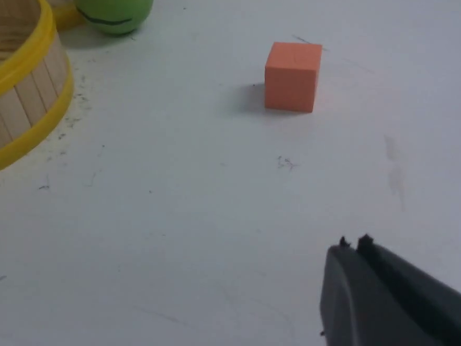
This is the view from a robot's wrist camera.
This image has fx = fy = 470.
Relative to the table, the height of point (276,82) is 22 millimeters.
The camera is 221 millimeters above the table.
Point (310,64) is 34 millimeters above the table.
